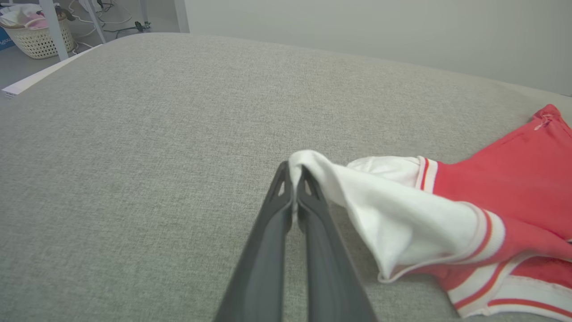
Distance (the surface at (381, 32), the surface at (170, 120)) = 58 centimeters
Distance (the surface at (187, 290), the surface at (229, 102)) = 18 centimeters
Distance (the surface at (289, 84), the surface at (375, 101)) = 11 centimeters
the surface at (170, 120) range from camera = 21 centimeters
